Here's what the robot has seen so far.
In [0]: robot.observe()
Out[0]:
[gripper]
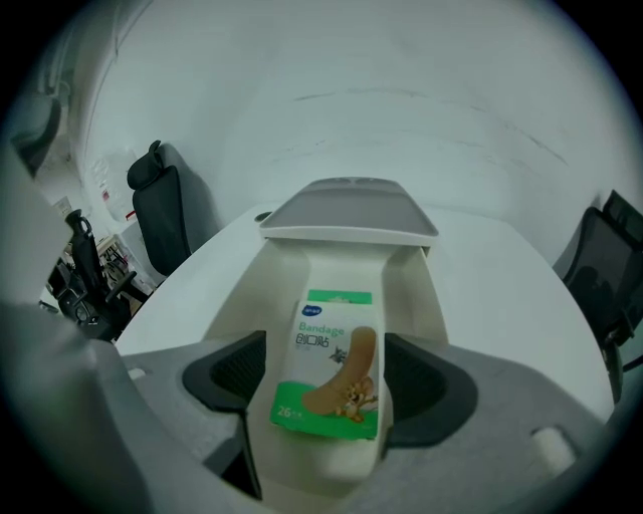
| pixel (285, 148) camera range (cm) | 39.5 |
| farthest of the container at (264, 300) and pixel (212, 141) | pixel (212, 141) |
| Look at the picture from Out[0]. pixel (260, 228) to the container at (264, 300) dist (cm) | 8.3 |
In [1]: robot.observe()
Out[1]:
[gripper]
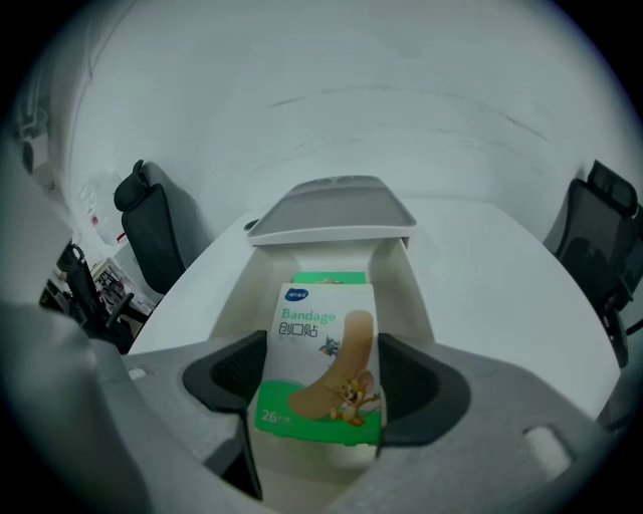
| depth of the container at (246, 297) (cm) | 15.2 |
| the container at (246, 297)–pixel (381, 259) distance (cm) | 17.1 |
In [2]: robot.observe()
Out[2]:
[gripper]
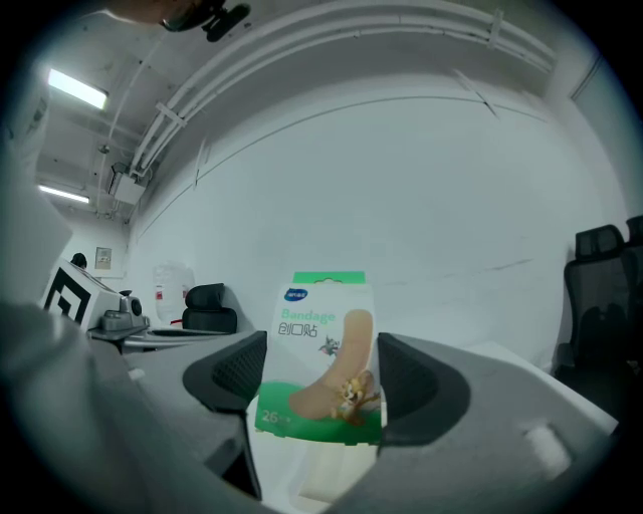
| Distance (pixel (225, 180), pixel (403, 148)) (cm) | 120.0 |
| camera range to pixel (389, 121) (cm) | 65.3 |
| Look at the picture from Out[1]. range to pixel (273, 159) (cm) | 40.6 |
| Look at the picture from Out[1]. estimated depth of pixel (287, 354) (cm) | 8.2 |
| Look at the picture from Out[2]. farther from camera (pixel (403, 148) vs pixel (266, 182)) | pixel (266, 182) |
